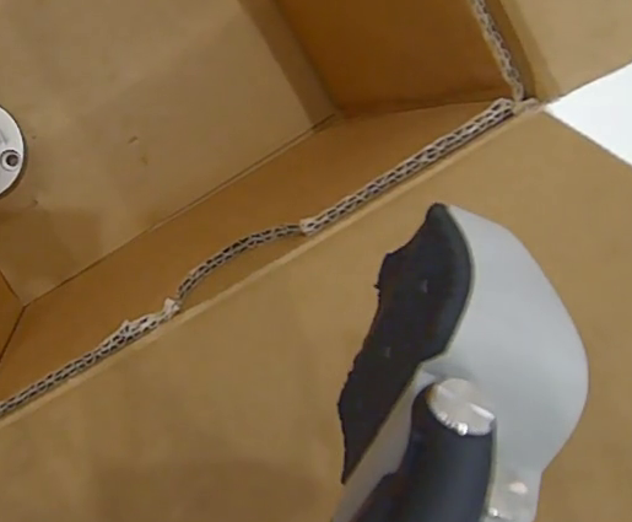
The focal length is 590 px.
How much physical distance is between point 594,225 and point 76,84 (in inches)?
10.04

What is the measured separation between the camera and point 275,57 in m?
0.34

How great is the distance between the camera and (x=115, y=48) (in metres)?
0.31

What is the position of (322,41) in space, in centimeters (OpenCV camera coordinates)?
(0.2, -11.6, 31.8)

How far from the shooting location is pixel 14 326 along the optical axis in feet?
0.93

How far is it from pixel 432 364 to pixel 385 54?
0.685 ft

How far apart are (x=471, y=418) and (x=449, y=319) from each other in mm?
15

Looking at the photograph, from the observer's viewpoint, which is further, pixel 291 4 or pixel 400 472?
pixel 291 4

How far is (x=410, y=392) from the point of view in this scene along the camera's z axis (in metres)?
0.09

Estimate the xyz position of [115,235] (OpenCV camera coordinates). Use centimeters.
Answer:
(-11.7, -1.4, 32.7)

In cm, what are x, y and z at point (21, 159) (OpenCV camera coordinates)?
(-15.6, -5.3, 28.2)

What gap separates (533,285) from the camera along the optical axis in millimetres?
100

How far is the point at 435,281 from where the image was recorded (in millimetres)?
100

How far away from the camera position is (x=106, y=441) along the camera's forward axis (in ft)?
0.57

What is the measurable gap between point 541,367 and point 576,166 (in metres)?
0.13

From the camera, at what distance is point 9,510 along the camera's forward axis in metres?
0.17

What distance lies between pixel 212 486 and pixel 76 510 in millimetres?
42

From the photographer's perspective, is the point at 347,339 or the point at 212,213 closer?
the point at 347,339

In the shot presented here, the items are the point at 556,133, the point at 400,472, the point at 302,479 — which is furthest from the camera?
the point at 556,133

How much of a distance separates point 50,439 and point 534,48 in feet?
0.66

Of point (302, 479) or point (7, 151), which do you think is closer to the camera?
point (302, 479)

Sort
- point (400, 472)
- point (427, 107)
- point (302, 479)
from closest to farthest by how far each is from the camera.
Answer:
point (400, 472), point (302, 479), point (427, 107)

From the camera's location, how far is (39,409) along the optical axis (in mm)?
183
